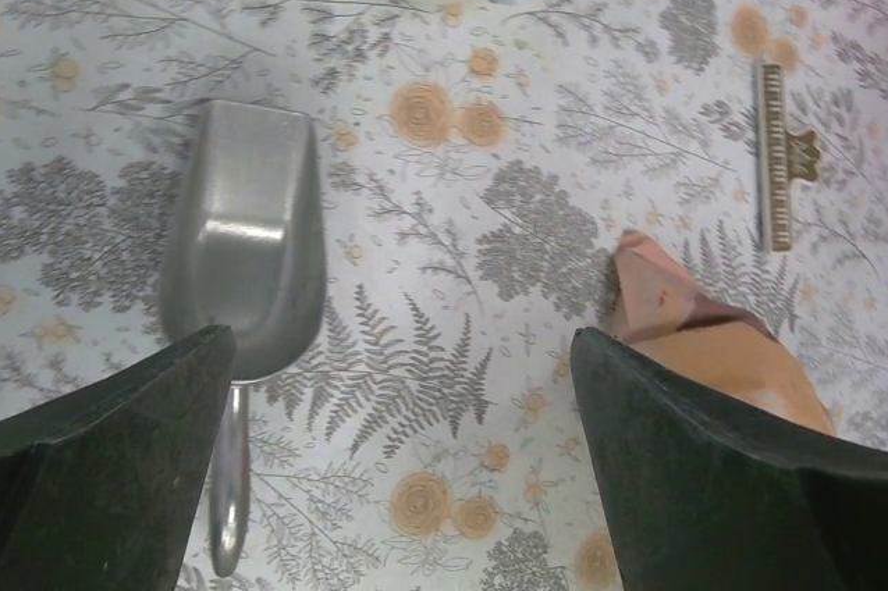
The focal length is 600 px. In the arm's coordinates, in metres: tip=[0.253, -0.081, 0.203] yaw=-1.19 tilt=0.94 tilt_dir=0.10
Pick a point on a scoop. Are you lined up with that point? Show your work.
Scoop: pixel (242, 278)
Where the gripper would land, going straight down: (284, 301)
Offset right in the picture ≈ -0.021 m
Offset up in the picture ≈ 0.013 m
Picture right, in the arm's axes = (cos(yaw), sin(yaw)) = (cos(-1.19), sin(-1.19)) = (0.372, -0.928)
Picture up, in the arm's axes = (-sin(yaw), cos(yaw)) = (0.928, 0.372)
Move = offset right · picture right + offset up · picture up = -0.021 · (0.372, -0.928) + 0.013 · (0.928, 0.372) = (0.004, 0.024) m
Target = tip + move = (0.253, -0.081) + (0.004, 0.024) = (0.257, -0.057) m
Distance to move = √(0.004² + 0.024²) = 0.024 m
Lined up (within 0.02 m)? 0.024 ≥ 0.02, so no
